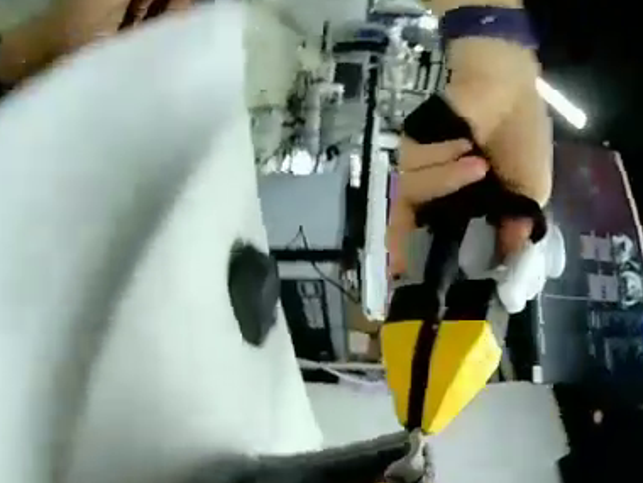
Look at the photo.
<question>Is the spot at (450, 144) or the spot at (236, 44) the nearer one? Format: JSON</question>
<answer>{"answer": "spot at (450, 144)"}</answer>
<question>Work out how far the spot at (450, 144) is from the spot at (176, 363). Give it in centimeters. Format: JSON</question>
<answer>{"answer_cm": 19.7}</answer>
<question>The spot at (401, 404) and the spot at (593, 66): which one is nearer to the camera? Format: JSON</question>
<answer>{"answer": "spot at (401, 404)"}</answer>
